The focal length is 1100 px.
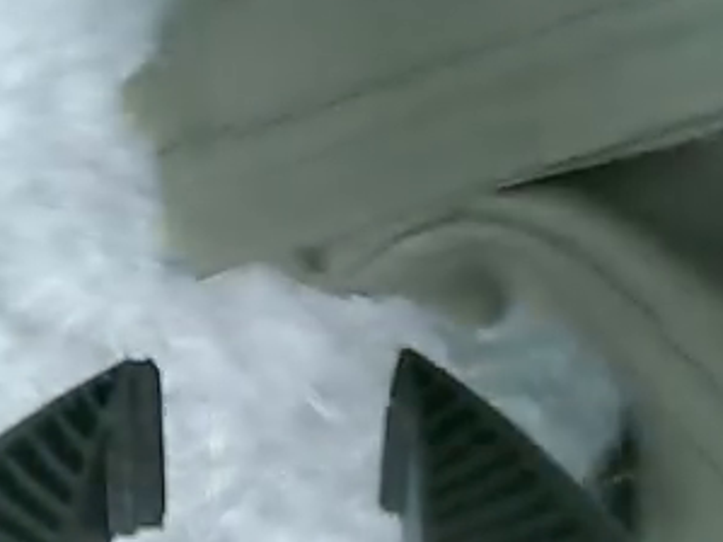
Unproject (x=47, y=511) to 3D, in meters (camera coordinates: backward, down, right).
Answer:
(-0.104, 0.023, -0.030)

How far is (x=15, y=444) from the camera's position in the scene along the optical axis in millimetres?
111

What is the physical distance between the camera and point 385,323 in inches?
8.03

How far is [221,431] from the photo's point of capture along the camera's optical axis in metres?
0.21

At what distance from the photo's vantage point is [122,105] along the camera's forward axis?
0.577 ft

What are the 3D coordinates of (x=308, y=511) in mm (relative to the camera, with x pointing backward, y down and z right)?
(-226, 49, -11)

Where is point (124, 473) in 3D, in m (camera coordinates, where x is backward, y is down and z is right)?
(-0.120, 0.022, -0.026)

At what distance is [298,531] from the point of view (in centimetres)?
22.8

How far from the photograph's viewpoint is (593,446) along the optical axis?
0.728ft

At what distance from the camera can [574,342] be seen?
20.9 cm

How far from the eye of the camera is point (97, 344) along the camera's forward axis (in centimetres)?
19.8

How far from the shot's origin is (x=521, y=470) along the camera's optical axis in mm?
111

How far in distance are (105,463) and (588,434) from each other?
126 millimetres
